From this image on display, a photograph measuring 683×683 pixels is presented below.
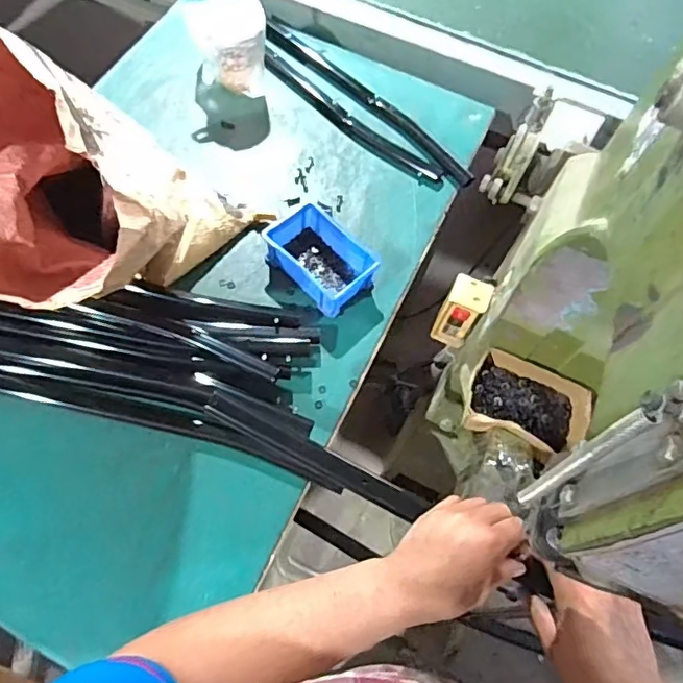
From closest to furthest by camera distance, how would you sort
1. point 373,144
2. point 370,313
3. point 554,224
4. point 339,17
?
point 554,224 < point 370,313 < point 373,144 < point 339,17

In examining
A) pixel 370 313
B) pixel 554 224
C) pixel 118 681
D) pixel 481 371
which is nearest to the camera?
pixel 118 681

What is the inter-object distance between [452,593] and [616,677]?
0.419 feet

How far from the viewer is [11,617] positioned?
0.61 meters

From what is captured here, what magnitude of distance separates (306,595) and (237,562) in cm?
27.0

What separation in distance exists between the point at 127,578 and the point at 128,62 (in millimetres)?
850

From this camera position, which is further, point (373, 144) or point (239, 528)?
point (373, 144)

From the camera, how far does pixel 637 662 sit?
1.429 ft

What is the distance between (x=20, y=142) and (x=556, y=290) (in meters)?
0.61

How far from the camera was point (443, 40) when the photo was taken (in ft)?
3.52

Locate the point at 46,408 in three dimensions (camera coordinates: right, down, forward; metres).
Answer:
(-0.363, 0.082, 0.709)

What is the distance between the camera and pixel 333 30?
108.5 centimetres

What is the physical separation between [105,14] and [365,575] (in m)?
2.55

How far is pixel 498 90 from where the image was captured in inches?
40.87

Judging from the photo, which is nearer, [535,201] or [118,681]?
[118,681]

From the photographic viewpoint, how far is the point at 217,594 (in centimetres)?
64.1

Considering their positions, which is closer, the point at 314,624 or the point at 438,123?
the point at 314,624

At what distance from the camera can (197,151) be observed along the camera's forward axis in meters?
0.93

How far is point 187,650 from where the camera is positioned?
36.4cm

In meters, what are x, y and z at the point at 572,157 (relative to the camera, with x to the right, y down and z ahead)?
(0.266, -0.212, 0.688)

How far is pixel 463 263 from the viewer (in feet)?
6.08

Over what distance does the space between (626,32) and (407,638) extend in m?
1.34

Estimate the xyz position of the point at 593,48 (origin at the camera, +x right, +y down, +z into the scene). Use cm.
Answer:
(47.9, -55.8, 113.6)
